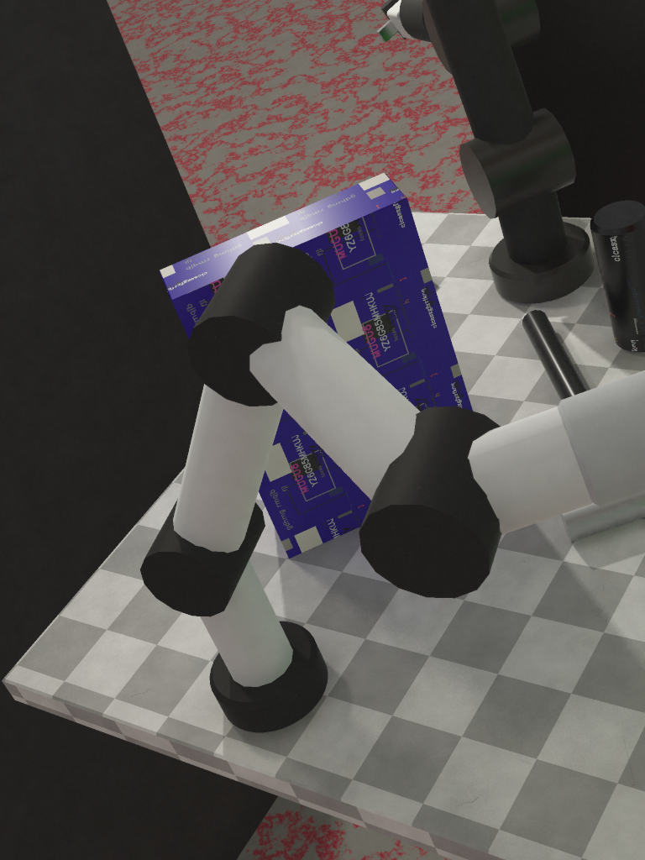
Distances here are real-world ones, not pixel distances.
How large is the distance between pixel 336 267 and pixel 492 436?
1.246 ft

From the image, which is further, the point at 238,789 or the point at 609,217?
the point at 238,789

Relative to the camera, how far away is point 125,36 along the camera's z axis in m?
5.18

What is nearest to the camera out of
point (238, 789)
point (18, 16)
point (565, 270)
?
point (565, 270)

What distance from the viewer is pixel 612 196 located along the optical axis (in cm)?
170.8

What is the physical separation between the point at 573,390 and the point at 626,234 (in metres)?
0.14

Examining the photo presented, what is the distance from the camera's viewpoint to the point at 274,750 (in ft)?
3.22

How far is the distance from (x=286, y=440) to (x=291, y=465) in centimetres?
2.6

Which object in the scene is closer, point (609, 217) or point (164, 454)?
point (609, 217)

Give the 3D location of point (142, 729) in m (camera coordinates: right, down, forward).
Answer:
(-0.142, 0.235, 1.040)

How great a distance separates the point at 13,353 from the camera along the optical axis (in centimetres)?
154.2

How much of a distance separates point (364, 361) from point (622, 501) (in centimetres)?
38.9

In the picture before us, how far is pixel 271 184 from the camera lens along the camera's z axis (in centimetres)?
378.0

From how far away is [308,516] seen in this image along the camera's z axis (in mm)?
1120

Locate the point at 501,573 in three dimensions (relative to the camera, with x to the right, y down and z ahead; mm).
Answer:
(142, 113, 1048)

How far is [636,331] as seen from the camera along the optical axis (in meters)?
1.19

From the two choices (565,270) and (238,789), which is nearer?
(565,270)

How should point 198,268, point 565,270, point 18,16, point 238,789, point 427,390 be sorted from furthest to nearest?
point 238,789 > point 18,16 > point 565,270 > point 427,390 > point 198,268

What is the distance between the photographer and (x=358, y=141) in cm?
382.1

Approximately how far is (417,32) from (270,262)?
2.193 ft

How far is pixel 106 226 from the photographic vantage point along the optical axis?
64.41 inches

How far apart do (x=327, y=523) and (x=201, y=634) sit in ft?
0.47

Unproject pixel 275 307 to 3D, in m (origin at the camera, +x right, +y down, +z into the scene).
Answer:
(-0.026, -0.068, 0.737)
